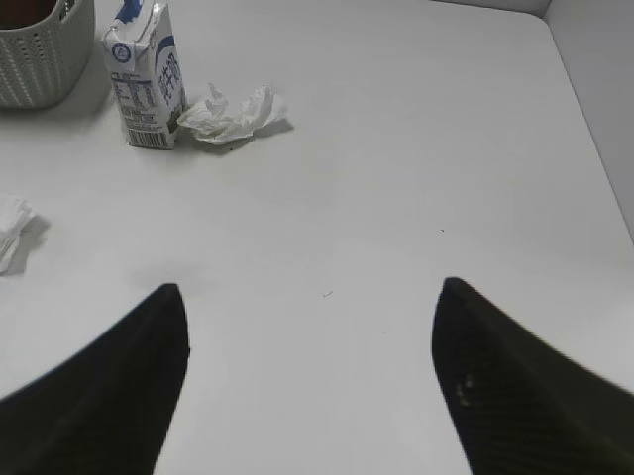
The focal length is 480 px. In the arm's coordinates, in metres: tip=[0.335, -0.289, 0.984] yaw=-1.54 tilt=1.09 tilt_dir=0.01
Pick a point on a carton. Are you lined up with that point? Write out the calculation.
Carton: at (147, 84)
Spot straight below the gripper: below the image
Offset right in the image ≈ -0.118 m
Offset up in the image ≈ 0.263 m
Image right, in the arm's axes = (cos(yaw), sin(yaw)) = (cos(-1.54), sin(-1.54)) = (0.031, -1.000)
Image up, in the arm's axes = (-sin(yaw), cos(yaw)) = (1.000, 0.031)
Move = offset right × image right + offset up × image up = -0.118 × (0.031, -1.000) + 0.263 × (1.000, 0.031) = (0.259, 0.126) m
New position = tip + move = (0.335, -0.289) + (0.259, 0.126) = (0.594, -0.163) m
Distance to move = √(0.259² + 0.126²) = 0.288 m
Lined up (within 0.02 m)? 0.288 ≥ 0.02, so no
